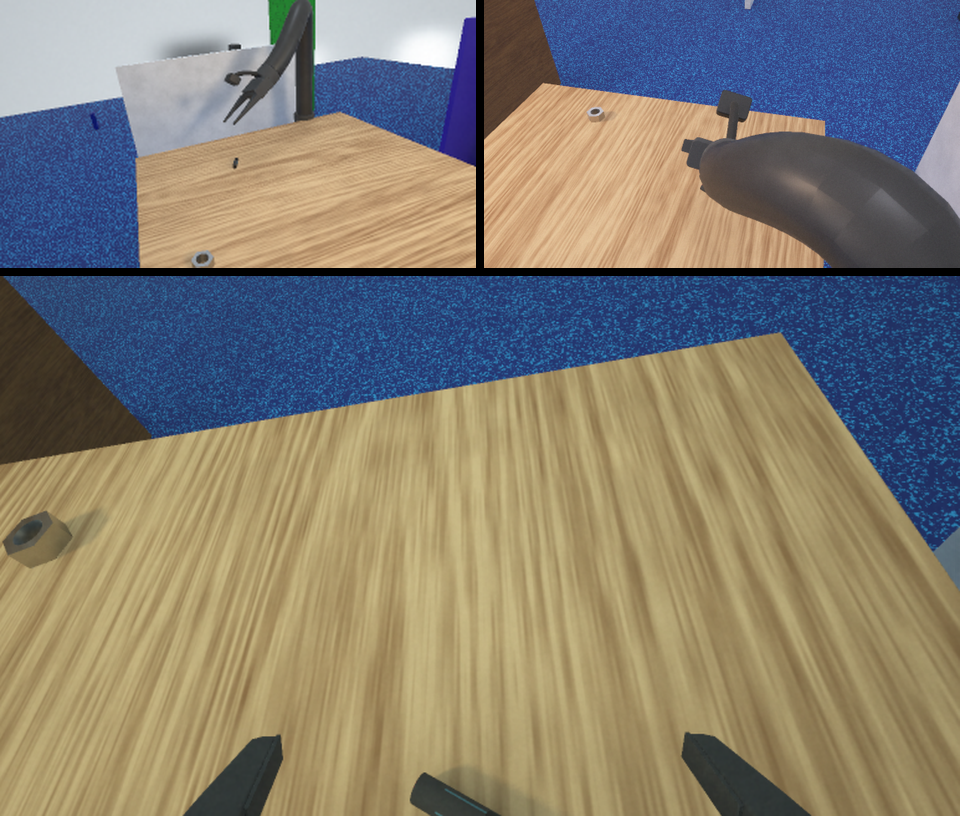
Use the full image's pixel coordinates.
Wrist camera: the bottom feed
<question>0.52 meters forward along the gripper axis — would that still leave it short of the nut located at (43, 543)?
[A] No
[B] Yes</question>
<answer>A</answer>
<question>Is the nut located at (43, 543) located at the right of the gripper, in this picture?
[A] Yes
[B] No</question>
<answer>B</answer>
